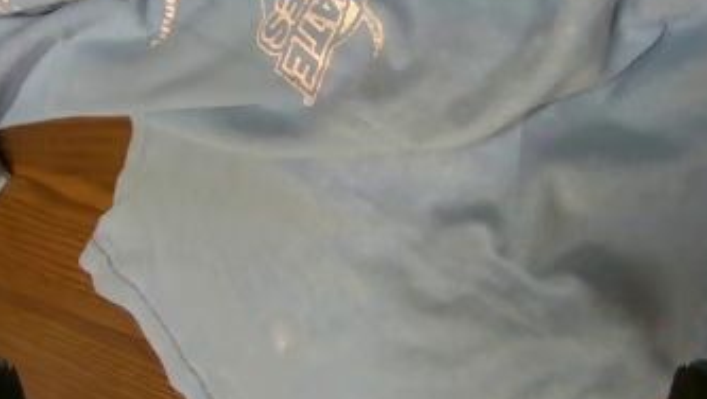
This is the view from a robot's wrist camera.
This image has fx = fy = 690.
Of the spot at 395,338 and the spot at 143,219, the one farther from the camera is the spot at 143,219.
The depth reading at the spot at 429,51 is 226 millimeters.
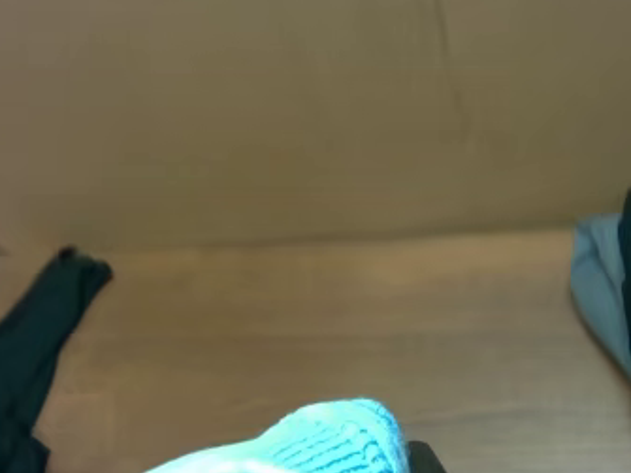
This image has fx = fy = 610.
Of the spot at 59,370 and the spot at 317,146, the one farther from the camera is the spot at 59,370.
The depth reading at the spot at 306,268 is 872 millimeters.
